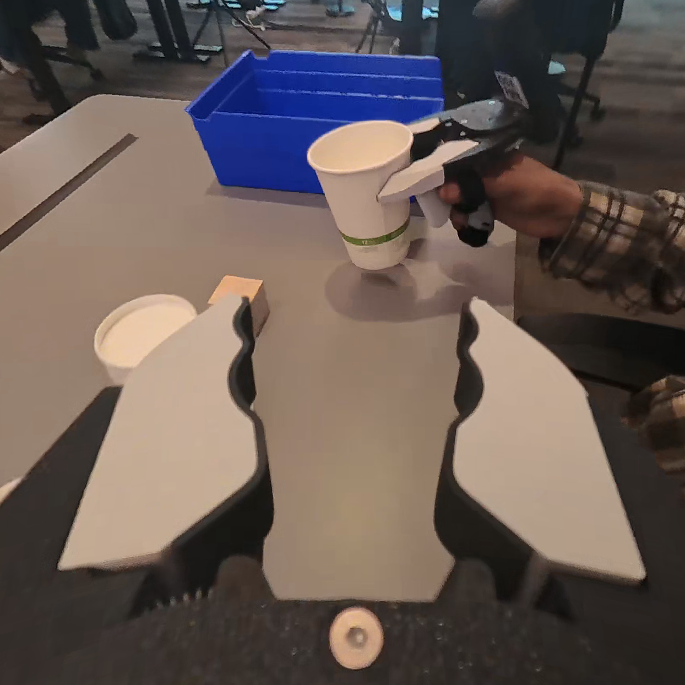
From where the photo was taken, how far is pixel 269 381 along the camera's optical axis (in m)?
0.391

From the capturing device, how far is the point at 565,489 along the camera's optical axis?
70 mm

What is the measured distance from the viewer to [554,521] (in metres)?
0.065

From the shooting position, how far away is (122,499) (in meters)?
0.070

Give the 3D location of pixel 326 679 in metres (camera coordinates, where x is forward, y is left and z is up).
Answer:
(0.047, 0.001, -0.035)

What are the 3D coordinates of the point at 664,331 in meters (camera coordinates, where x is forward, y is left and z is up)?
(0.456, -0.345, 0.012)

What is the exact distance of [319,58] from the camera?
0.631 m

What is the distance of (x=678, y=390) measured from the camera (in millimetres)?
369

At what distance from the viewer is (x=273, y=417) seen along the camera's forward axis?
36.8 cm

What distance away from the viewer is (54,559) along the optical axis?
0.062m

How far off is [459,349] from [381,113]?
0.632m

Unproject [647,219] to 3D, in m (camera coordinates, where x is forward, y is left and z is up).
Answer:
(0.370, -0.266, 0.107)

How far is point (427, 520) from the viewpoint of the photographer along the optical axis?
307 mm
